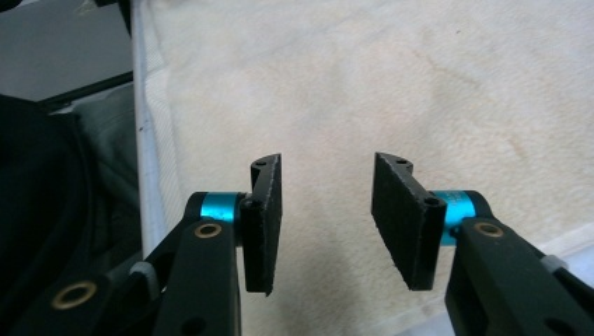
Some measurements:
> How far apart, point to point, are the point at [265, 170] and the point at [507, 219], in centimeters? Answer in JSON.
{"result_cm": 10.6}
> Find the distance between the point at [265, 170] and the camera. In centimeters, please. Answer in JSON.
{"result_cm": 9.3}
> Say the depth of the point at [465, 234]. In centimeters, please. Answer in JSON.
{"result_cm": 6.6}
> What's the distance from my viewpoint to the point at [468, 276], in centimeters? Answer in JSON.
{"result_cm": 6.4}
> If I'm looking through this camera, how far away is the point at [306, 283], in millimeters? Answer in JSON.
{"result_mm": 129}
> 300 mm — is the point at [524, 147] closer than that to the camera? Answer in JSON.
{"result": true}
